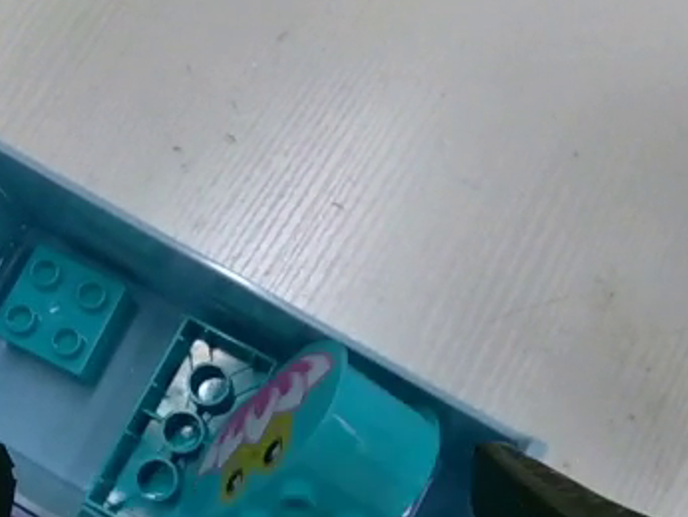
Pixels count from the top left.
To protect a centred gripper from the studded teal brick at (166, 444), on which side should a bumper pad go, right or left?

left

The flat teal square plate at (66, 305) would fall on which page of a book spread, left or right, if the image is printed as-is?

left

